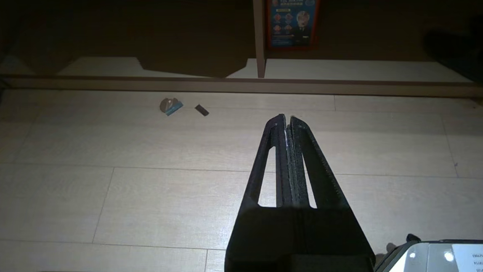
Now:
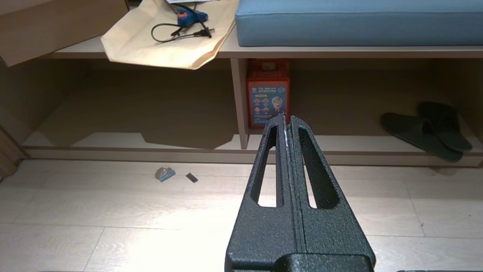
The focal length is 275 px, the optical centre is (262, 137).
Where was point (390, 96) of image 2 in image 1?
[438, 7]
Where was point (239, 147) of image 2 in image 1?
[255, 75]
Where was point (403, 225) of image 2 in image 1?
[435, 165]
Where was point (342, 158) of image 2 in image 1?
[371, 88]
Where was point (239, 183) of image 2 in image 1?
[255, 117]
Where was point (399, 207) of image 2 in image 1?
[432, 145]
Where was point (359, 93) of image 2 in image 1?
[400, 2]
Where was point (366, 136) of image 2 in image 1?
[405, 61]
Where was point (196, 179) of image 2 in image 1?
[207, 112]
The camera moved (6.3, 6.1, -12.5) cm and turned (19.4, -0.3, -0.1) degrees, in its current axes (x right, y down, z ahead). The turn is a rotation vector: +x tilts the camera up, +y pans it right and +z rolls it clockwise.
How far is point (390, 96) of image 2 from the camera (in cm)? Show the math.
In image 1: (438, 7)
Lens distortion: small
Corrected for the turn = (438, 7) rotated by (-19.4, 0.3, 0.1) degrees = (424, 109)
Shift in x = 424 - 390 = 34 px
Pixels from centre = 424 - 262 = 162 px
Depth = (focal length * move right - pixels from centre * move ahead) / shift = (275 * 6.3 - 162 * (-12.5)) / 34 = (1732.5 - (-2025)) / 34 = 3757.5 / 34 = 110.5 cm
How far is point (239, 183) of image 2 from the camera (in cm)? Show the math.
In image 1: (255, 117)
Lens distortion: small
Corrected for the turn = (255, 117) rotated by (-19.4, 0.3, 0.1) degrees = (256, 212)
Shift in y = 212 - 183 = 29 px
Pixels from centre = 212 - 137 = 75 px
Depth = (focal length * move down - pixels from centre * move ahead) / shift = (275 * 6.1 - 75 * (-12.5)) / 29 = (1677.5 - (-937.5)) / 29 = 2615 / 29 = 90.2 cm
